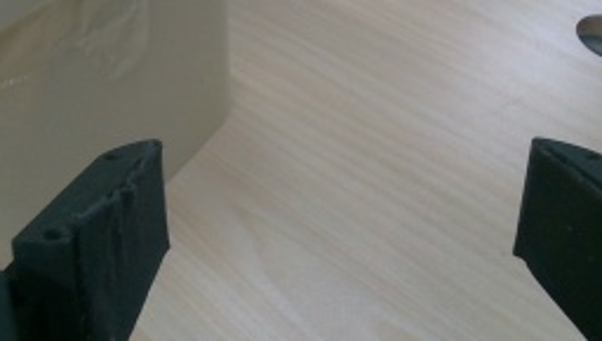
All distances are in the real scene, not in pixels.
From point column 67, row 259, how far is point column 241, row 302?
170 mm
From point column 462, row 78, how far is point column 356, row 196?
111 mm
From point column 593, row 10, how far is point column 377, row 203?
234 mm
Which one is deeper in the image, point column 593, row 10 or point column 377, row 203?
point column 593, row 10
